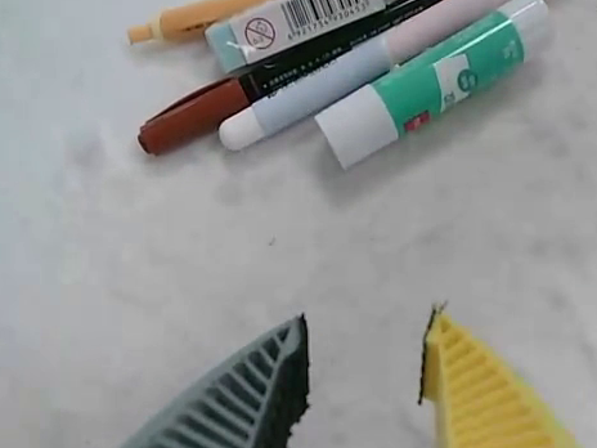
Does the green-and-white glue stick near x=439, y=77 fit in 1.2 inches of space side to side? (yes/no) Yes
Measure longest side of the green-and-white glue stick near x=439, y=77. 3.4 inches
What is the depth value of the barcode label near x=304, y=10? 8.2 inches
Find the distance between the green-and-white glue stick near x=439, y=77 and the camera. 7.5 inches
